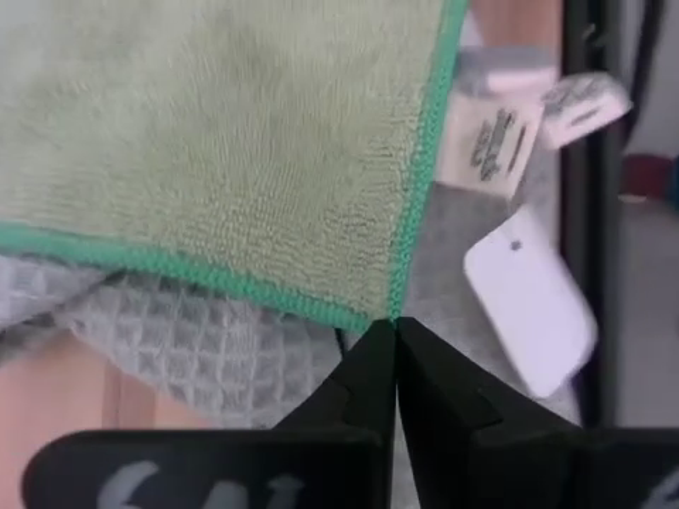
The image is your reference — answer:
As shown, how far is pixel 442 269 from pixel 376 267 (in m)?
0.035

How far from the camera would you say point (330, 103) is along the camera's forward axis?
12.6cm

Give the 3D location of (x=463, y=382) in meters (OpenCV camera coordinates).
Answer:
(0.019, 0.020, 0.071)

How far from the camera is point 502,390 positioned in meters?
0.068

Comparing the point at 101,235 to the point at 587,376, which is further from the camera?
the point at 587,376

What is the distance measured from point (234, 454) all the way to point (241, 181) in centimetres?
9.4

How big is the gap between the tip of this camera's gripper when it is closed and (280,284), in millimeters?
31

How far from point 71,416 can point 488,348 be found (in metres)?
0.131

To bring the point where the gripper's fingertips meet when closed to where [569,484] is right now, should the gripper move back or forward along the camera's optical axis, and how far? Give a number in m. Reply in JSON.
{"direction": "back", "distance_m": 0.074}

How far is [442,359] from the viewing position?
80 mm

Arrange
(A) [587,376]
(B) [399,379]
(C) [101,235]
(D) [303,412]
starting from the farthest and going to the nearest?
(A) [587,376] > (C) [101,235] > (B) [399,379] > (D) [303,412]

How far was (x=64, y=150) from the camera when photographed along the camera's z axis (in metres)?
0.120

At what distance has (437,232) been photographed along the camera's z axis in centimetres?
14.4

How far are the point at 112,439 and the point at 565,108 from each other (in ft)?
0.437

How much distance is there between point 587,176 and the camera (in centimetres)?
15.1

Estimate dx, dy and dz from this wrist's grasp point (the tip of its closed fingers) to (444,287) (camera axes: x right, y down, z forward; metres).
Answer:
(0.021, -0.010, 0.034)

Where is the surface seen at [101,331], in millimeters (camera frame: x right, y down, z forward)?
(-63, 21, 122)

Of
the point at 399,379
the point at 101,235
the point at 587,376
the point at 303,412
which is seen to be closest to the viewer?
the point at 303,412

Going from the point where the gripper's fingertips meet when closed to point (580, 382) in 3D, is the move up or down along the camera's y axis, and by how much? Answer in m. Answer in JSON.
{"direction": "down", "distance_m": 0.021}

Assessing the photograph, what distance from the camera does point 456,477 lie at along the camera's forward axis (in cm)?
6.2

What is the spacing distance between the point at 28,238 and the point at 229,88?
63mm

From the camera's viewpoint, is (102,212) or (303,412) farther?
(102,212)

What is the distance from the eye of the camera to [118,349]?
0.122 m

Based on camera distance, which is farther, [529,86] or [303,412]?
[529,86]

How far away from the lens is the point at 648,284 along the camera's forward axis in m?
0.874

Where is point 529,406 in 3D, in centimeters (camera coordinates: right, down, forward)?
(2.7, 2.1, 6.3)

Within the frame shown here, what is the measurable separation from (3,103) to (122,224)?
49mm
